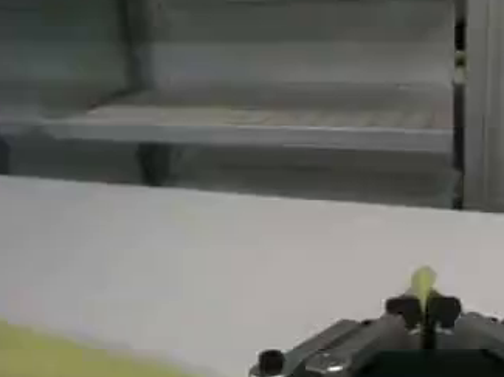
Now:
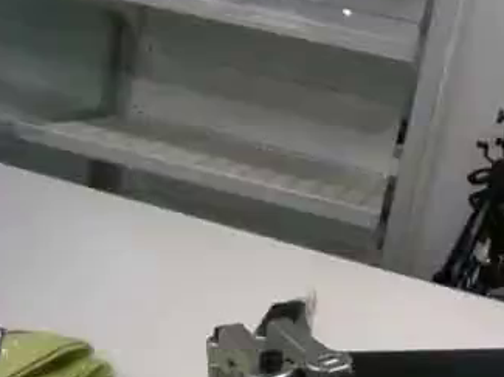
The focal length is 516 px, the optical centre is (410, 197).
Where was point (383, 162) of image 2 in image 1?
[444, 70]
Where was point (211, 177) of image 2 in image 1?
[253, 134]
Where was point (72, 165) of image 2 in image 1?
[120, 153]
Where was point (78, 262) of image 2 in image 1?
[72, 298]
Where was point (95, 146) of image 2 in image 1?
[125, 129]
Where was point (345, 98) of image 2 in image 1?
[381, 7]
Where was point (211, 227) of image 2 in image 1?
[246, 203]
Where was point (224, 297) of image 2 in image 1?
[269, 309]
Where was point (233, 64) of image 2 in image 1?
[249, 0]
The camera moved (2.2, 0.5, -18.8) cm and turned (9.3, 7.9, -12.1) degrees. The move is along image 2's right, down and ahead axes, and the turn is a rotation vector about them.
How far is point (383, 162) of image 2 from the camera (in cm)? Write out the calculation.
Match in image 1: (444, 70)
Lens distortion: small
Without the rotation = (444, 70) rotated by (-9.3, -7.9, 12.1) degrees = (390, 158)
Shift in x = 390 − 383 = 7 px, too small to triangulate
Depth by eye ≈ 148.2 cm
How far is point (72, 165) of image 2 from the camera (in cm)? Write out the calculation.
Match in image 1: (120, 153)
Lens distortion: too large to triangulate
Depth by eye ≈ 155.0 cm
